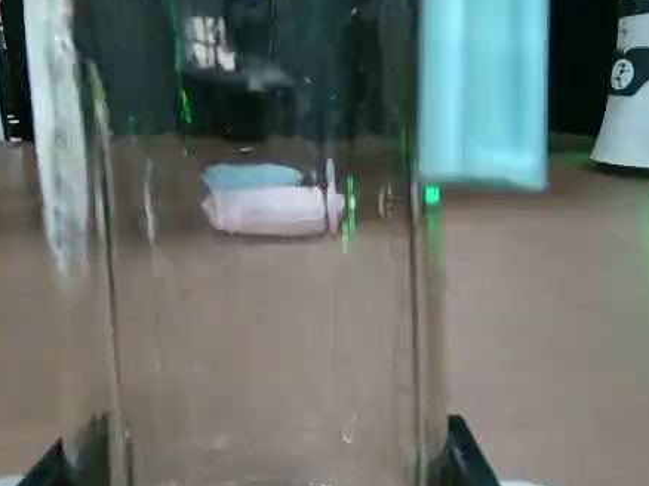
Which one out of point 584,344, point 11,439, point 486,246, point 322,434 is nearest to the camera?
point 322,434

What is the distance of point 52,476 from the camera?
10.9 cm

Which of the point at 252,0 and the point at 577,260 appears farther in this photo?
the point at 577,260

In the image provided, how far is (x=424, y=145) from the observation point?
8.5 cm

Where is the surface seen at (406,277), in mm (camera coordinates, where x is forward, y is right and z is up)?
(109, 15, -7)

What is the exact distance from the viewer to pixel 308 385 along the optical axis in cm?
10.8

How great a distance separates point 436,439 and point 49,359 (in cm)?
22.3

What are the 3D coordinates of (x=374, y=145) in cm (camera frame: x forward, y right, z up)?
(10.3, 0.9, 1.7)

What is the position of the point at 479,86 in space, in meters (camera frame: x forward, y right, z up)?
(0.081, 0.022, 0.022)

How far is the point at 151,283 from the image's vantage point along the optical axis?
102mm

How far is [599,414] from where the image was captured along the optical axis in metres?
0.23

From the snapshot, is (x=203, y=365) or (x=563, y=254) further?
(x=563, y=254)

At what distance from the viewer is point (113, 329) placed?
0.10 meters

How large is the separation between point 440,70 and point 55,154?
63 mm

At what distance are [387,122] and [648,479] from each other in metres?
0.16

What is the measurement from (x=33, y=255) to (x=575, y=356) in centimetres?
38.3

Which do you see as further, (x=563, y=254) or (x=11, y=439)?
(x=563, y=254)

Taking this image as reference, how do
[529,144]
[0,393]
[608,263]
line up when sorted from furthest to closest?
[608,263], [0,393], [529,144]

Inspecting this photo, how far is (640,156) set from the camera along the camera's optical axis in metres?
0.69

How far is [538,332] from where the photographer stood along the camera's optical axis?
0.30 metres

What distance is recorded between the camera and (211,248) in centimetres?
10.3

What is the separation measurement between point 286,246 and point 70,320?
0.04 m

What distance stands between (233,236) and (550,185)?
24.72 inches
